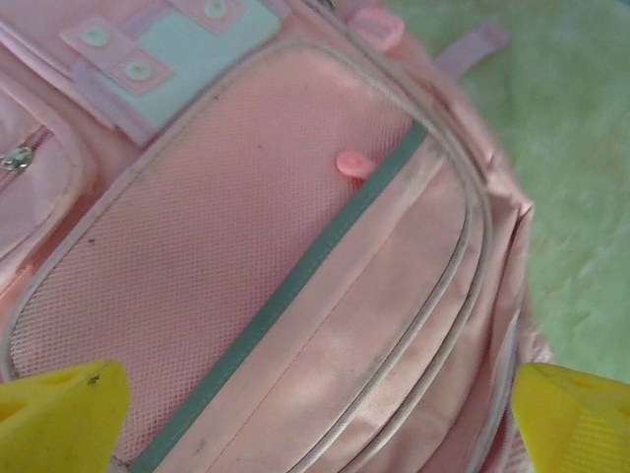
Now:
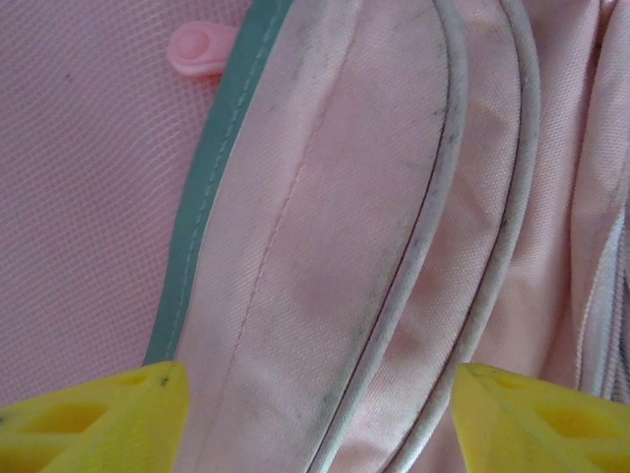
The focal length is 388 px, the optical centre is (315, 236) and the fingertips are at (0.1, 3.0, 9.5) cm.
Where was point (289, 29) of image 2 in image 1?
[403, 174]
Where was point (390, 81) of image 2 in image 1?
[440, 210]
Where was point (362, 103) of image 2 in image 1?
[426, 216]
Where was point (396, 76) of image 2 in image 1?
[443, 209]
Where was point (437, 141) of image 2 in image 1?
[456, 243]
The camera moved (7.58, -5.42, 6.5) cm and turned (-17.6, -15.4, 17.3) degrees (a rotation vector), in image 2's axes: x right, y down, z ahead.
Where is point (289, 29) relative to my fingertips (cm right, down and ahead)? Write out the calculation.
In image 1: (403, 174)
Lens distortion: small
Corrected for the turn = (403, 174) rotated by (17.6, 15.4, -17.3) degrees = (491, -21)
Disparity in x = 491 - 289 = 202 px
Pixels from centre = 491 - 315 = 176 px
Depth = (focal length × move right - pixels from centre × move ahead) / disparity = (388 × 7.58 - 176 × 6.5) / 202 = (2941.04 - 1144) / 202 = 1797.04 / 202 = 8.9 cm
Right of the camera = (x - centre x) × depth / focal length = (289 - 315) × 8.9 / 388 = -0.6 cm
Down from the camera = (y - centre y) × depth / focal length = (29 - 236) × 8.9 / 388 = -4.7 cm
From the fingertips = (right, down, depth) - fingertips = (-0.6, -4.7, 8.9) - (0.1, 3.0, 9.5) = (-0.7, -7.7, -0.6) cm
If I closed now, would that point be between the fingertips? no
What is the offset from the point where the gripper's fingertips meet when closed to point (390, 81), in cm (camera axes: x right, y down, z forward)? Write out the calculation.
In image 1: (440, 210)
Lens distortion: small
Corrected for the turn = (440, 210) rotated by (17.6, 15.4, -17.3) degrees = (550, 7)
Disparity in x = 550 - 390 = 160 px
Pixels from centre = 550 - 315 = 235 px
Depth = (focal length × move right - pixels from centre × move ahead) / disparity = (388 × 7.58 - 235 × 6.5) / 160 = (2941.04 - 1527.5) / 160 = 1413.54 / 160 = 8.8 cm
Right of the camera = (x - centre x) × depth / focal length = (390 - 315) × 8.8 / 388 = 1.7 cm
Down from the camera = (y - centre y) × depth / focal length = (81 - 236) × 8.8 / 388 = -3.5 cm
From the fingertips = (right, down, depth) - fingertips = (1.7, -3.5, 8.8) - (0.1, 3.0, 9.5) = (1.6, -6.5, -0.7) cm
If I closed now, would that point be between the fingertips? no
